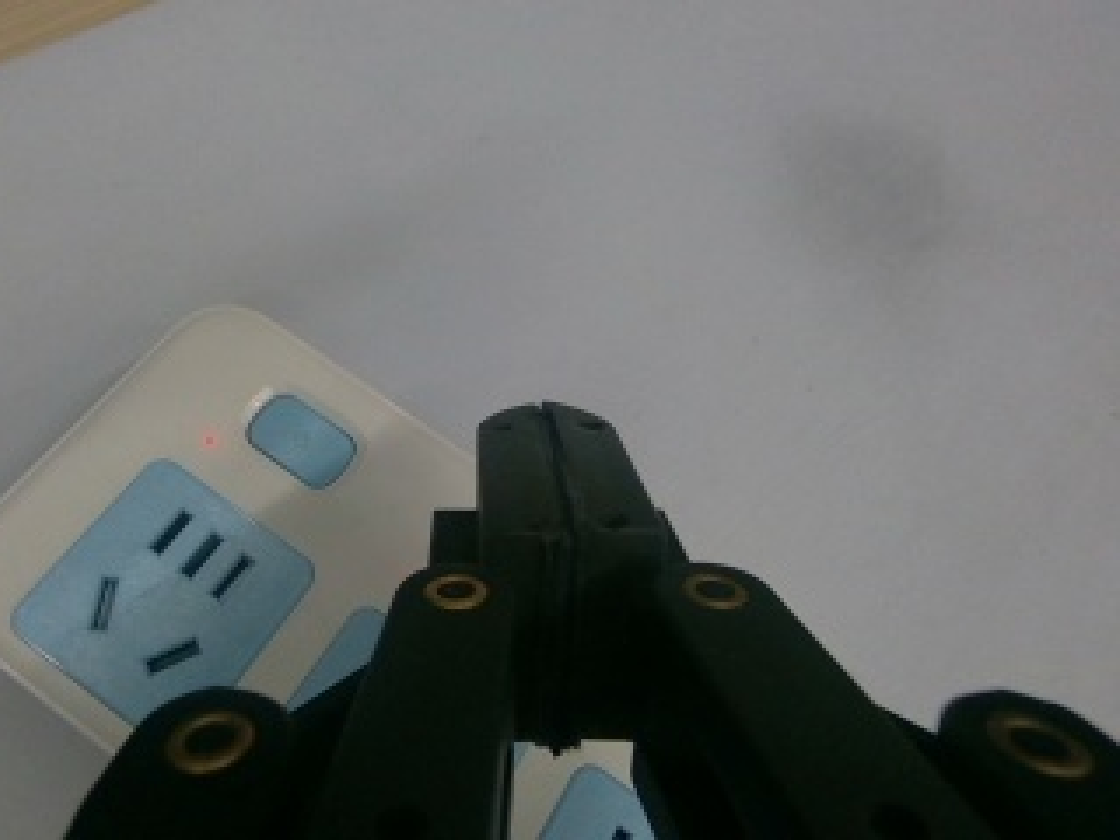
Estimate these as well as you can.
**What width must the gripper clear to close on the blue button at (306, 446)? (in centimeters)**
about 1.0 centimeters

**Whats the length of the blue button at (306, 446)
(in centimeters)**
about 1.8 centimeters

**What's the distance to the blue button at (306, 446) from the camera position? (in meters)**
about 0.130 meters

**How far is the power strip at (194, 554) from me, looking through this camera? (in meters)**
about 0.120 meters

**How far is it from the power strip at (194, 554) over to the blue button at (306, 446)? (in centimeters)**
about 2.5 centimeters

